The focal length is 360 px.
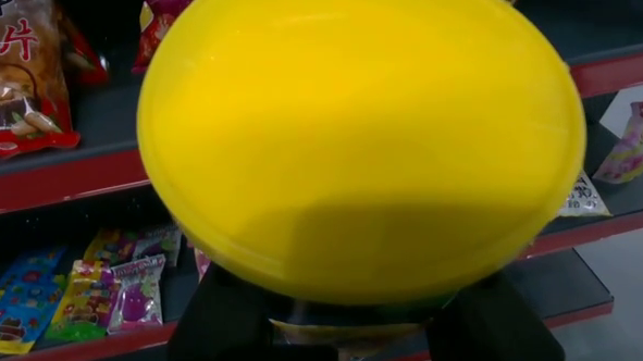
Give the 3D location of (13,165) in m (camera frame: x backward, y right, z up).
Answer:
(-0.368, -0.328, 0.016)

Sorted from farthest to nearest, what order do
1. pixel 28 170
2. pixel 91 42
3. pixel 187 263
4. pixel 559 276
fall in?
pixel 559 276 > pixel 187 263 > pixel 91 42 > pixel 28 170

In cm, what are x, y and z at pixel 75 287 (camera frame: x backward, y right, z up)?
(-72.6, -52.1, -22.8)

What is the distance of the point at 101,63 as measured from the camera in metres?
0.503

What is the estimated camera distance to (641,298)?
1.183m

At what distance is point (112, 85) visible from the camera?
0.482 m

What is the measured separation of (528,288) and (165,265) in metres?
1.042

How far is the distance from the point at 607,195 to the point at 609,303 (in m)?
0.461

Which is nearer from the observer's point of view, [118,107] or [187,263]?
[118,107]

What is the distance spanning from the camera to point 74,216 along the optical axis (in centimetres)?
85.3

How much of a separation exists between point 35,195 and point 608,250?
65.16 inches

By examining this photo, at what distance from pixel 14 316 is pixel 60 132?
606mm

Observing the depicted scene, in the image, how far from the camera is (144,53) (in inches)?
19.17

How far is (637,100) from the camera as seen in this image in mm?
720

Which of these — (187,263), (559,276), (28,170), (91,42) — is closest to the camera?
(28,170)

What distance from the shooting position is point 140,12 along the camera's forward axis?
507 millimetres

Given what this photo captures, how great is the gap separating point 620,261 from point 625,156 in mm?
730

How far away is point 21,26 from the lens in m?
0.399

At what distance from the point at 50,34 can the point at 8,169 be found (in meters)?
0.175

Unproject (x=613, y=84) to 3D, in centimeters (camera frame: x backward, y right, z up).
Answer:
(-43.1, 35.0, 11.5)

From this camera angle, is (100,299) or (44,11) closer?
(44,11)

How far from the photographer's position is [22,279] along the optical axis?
76.9 centimetres

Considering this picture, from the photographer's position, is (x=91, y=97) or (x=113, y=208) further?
(x=113, y=208)
